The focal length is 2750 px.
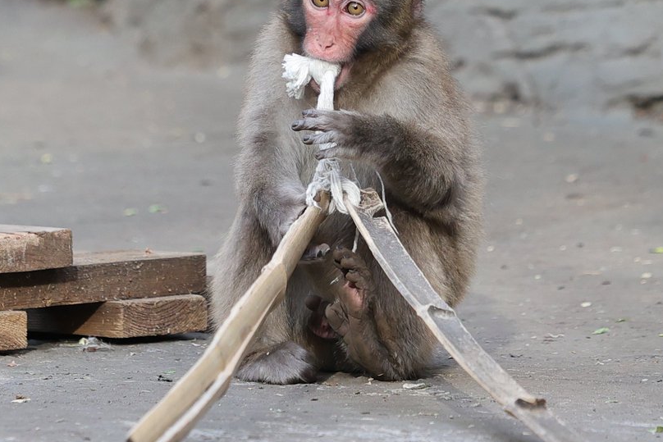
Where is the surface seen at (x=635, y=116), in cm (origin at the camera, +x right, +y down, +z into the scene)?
(225, -78, 2038)

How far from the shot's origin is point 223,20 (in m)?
24.7

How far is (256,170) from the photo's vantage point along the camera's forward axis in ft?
29.0

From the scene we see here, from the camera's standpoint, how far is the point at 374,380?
8.92 metres

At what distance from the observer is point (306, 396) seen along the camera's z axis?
327 inches

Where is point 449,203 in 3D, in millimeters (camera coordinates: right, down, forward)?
(374, -55, 8753)

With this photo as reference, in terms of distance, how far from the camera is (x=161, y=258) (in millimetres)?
10287

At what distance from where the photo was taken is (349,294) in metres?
8.39

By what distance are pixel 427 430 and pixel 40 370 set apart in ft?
7.00

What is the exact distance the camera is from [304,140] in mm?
7834

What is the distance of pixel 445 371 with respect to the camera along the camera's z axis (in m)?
9.37

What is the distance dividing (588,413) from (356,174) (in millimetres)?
1332

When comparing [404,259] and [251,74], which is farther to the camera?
[251,74]

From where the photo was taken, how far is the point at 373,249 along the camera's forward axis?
774 centimetres

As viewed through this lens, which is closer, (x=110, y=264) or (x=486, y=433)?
(x=486, y=433)

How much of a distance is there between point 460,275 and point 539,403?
254 centimetres

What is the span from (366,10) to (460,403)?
1231 millimetres

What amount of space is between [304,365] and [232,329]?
5.95ft

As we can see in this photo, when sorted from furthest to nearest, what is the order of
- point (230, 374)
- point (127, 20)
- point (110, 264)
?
point (127, 20) → point (110, 264) → point (230, 374)

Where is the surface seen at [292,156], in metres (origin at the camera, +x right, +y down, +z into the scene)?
(-0.13, -0.21, 9.01)

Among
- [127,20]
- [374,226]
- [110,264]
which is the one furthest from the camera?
[127,20]

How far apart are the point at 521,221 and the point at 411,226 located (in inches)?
254

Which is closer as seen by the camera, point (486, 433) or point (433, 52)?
point (486, 433)
